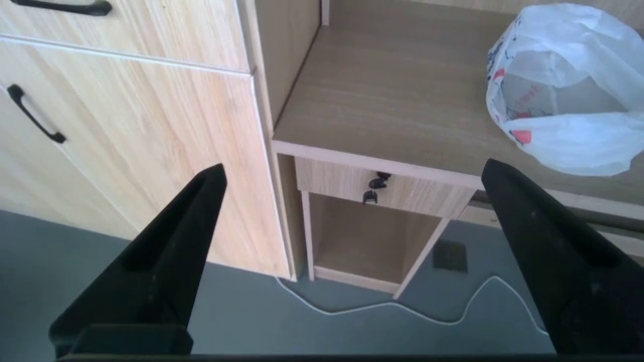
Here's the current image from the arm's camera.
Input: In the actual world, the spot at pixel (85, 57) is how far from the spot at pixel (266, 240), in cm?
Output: 51.3cm
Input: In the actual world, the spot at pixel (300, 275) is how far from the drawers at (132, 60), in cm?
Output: 83.1cm
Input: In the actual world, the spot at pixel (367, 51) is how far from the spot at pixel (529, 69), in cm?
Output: 28.8cm
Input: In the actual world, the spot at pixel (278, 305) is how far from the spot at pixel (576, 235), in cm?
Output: 104.2cm
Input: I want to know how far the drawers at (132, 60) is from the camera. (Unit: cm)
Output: 43.0cm
